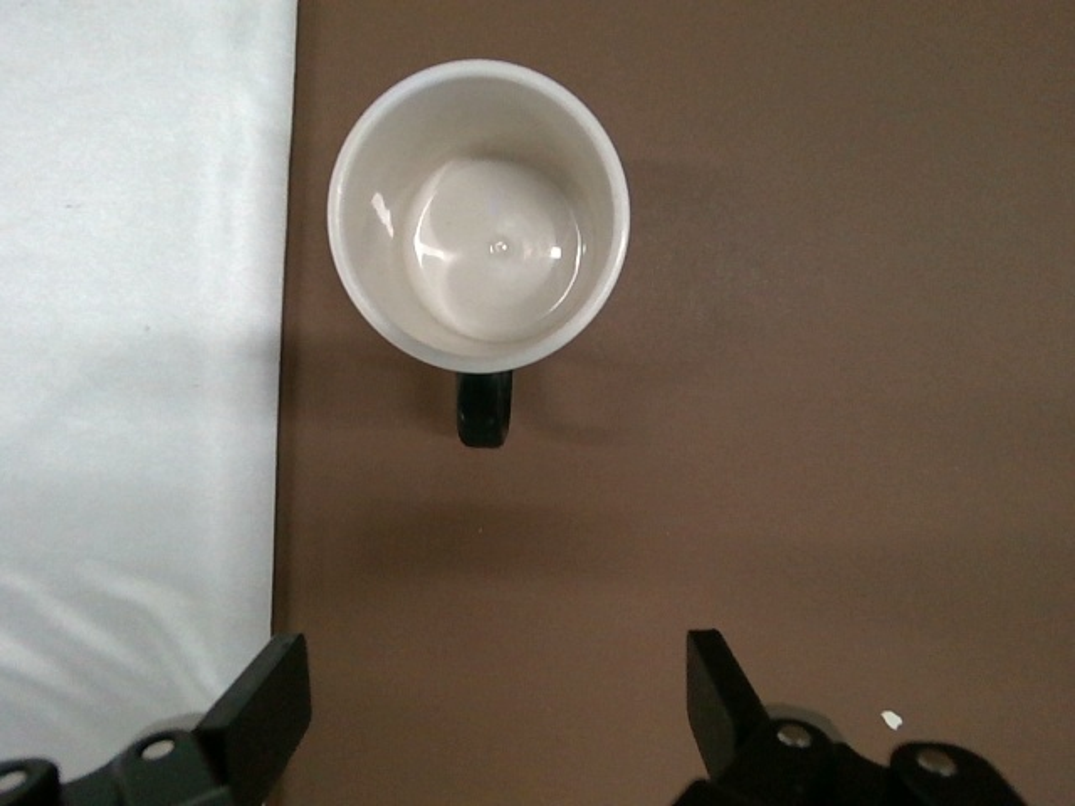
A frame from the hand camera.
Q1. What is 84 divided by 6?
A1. 84 divided by 6 is 14.

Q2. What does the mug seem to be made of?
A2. Glazed ceramic

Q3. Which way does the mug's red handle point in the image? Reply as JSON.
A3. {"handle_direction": "down", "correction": "The handle is black, not red."}

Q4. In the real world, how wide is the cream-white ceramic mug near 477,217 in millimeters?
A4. About 95 mm, judging by the image.

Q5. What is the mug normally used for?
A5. It is normally used for drinking beverages such as coffee or tea.

